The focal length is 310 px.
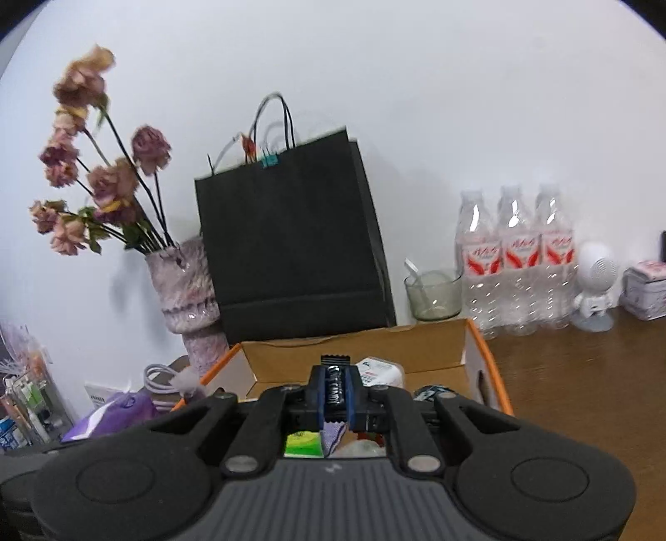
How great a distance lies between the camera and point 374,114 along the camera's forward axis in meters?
0.409

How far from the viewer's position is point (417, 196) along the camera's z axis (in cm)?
44.0

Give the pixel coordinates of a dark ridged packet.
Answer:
[335, 385]

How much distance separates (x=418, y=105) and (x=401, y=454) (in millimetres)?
475

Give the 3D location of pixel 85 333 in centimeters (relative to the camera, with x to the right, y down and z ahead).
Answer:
(-84.9, 11.6, 80.1)

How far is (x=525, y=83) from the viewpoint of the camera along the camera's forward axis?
0.322 m

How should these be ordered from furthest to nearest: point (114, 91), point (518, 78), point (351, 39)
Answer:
point (114, 91) > point (351, 39) > point (518, 78)

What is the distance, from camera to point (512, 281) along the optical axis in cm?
39.5

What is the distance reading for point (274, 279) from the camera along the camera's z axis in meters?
0.422

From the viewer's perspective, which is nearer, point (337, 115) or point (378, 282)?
point (378, 282)

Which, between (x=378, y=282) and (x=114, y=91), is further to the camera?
(x=114, y=91)

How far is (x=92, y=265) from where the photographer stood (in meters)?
0.680

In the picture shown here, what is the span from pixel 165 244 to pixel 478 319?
535 mm

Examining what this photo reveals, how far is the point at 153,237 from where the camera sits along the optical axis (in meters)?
0.433

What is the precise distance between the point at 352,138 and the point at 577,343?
46.0cm

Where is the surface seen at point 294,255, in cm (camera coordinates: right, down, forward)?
(-5.3, -5.9, 40.3)

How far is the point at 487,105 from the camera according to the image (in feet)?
1.174

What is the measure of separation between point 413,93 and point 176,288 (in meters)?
0.482
